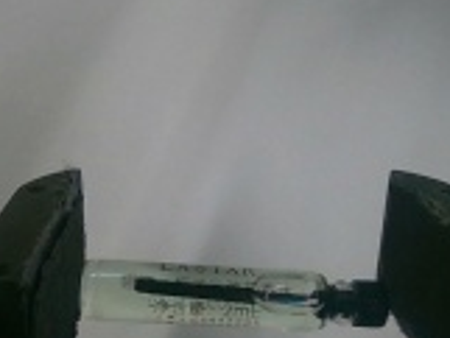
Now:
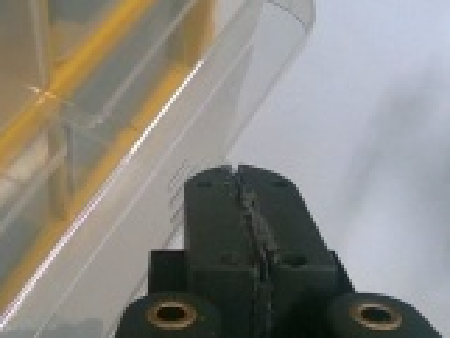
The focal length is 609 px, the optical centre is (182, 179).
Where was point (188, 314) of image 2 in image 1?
on the gripper
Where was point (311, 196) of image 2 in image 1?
out of view
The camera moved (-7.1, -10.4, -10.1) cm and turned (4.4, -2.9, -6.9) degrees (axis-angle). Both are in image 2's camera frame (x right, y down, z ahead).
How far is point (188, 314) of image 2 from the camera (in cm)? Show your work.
In image 1: it moves with the camera, so can't triangulate
Depth ≈ 7.4 cm
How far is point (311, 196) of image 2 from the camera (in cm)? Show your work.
In image 1: out of view, so can't triangulate
Depth ≈ 34.2 cm
